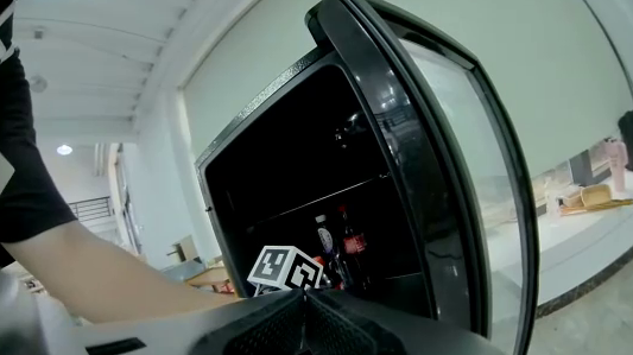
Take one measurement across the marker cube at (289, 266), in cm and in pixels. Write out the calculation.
Actual span ≈ 10.6 cm
Opposite edges: (252, 269), (320, 265)
Span in the image = √((320 - 252)² + (269 - 265)²) = 68 px
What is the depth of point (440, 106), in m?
0.10
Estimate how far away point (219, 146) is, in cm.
30.2
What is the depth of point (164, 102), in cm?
147.4
